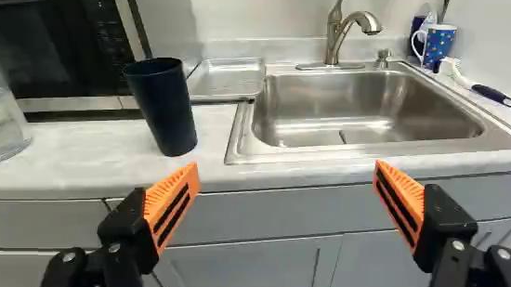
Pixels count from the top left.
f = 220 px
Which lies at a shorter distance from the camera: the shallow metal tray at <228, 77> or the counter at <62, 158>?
counter
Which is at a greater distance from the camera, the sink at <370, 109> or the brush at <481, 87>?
sink
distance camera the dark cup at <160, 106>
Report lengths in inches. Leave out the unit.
14.3
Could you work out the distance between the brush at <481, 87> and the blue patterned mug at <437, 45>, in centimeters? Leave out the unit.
21.3
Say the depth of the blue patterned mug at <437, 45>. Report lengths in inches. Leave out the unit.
29.5
